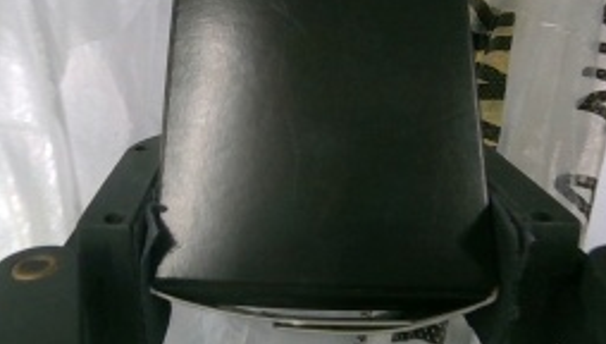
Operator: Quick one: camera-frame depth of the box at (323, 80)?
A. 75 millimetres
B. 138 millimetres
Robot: A
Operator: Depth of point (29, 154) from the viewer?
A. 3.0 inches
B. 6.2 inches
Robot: B
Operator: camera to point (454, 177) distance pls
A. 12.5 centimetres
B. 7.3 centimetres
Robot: B
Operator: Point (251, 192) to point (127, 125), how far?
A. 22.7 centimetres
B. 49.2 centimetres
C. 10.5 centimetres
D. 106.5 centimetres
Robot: C
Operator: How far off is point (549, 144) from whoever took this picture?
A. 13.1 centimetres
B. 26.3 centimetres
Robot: A
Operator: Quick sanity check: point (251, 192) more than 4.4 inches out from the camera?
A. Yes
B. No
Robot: B
